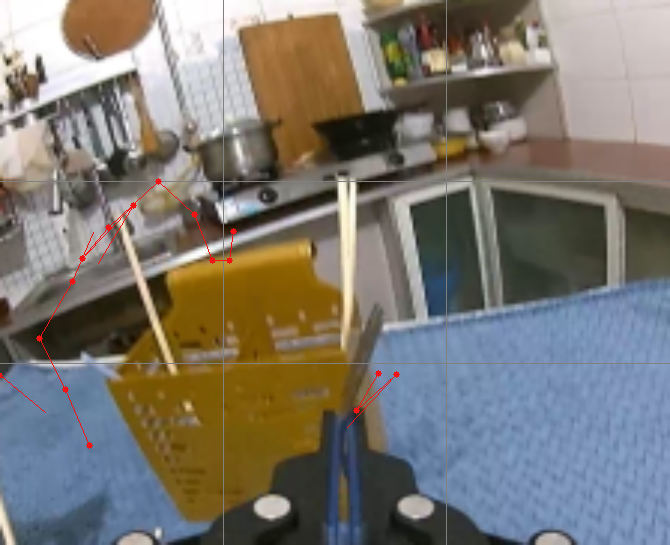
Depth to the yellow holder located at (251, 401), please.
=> Roughly 9.0 inches.
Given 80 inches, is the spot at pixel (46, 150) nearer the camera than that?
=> Yes.
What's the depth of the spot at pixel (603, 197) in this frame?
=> Roughly 36.1 inches.
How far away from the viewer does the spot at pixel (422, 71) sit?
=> Roughly 65.1 inches.
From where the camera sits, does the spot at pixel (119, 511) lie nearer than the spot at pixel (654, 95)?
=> Yes.
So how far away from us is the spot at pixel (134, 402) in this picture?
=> Roughly 9.5 inches.
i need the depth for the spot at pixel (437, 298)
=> Roughly 57.3 inches.
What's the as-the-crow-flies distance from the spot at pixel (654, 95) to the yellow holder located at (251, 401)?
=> Roughly 63.0 inches.
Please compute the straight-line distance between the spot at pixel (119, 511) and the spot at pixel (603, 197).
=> Roughly 43.5 inches.
